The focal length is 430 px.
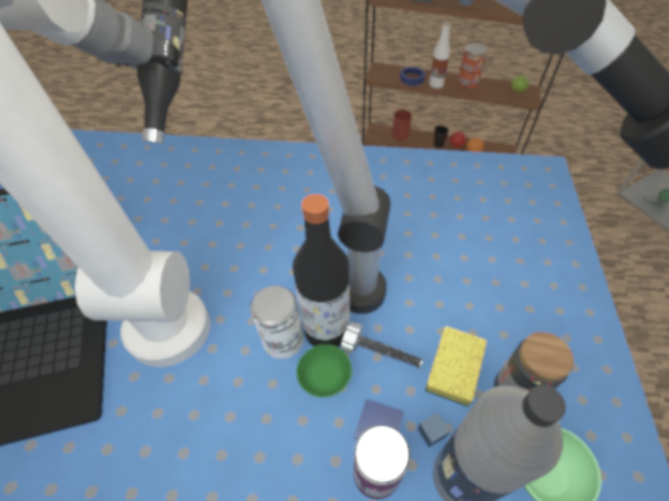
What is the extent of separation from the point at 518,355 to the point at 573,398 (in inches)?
6.71

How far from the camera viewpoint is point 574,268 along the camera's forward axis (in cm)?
78.3

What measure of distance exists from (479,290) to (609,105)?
2038 mm

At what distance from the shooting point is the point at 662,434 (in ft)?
3.85

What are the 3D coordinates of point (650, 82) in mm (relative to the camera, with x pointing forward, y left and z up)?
(386, -296, 156)

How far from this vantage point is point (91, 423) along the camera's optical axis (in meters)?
0.64

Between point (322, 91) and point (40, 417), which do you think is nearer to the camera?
point (322, 91)

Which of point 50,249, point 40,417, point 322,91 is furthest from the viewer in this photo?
point 50,249

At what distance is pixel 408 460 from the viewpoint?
480 millimetres

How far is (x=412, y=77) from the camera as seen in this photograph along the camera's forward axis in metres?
1.79

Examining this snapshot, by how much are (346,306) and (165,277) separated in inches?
9.77

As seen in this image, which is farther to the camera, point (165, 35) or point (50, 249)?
point (50, 249)

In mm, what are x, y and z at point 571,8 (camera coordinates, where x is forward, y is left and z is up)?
(361, -203, 205)

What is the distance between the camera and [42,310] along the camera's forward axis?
2.468 feet

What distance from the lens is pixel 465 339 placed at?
670mm

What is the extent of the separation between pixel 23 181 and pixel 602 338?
0.81 meters

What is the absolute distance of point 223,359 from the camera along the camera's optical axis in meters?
0.70
